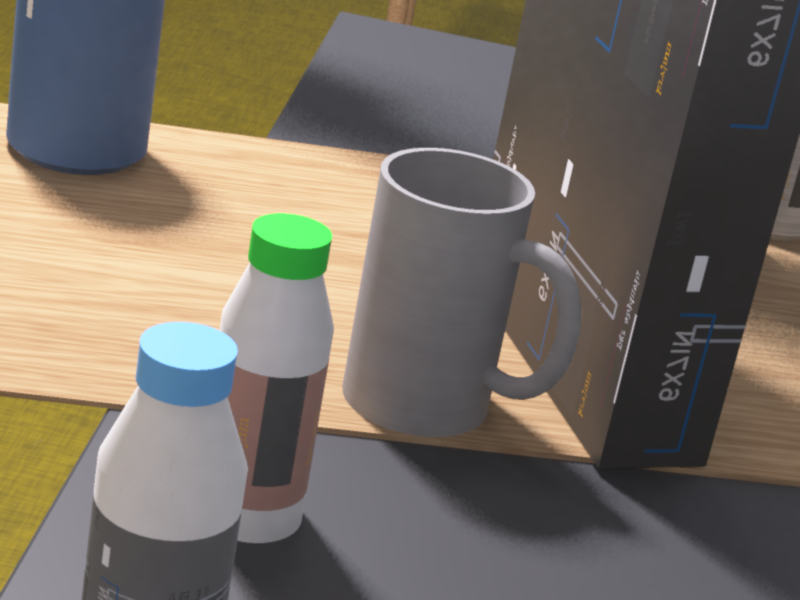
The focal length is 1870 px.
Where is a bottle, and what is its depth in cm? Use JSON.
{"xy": [170, 475], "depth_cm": 57.2}
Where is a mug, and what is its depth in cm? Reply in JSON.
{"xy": [448, 294], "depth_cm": 79.0}
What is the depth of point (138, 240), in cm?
94.8
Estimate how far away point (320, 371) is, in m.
0.71
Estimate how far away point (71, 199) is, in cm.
97.8
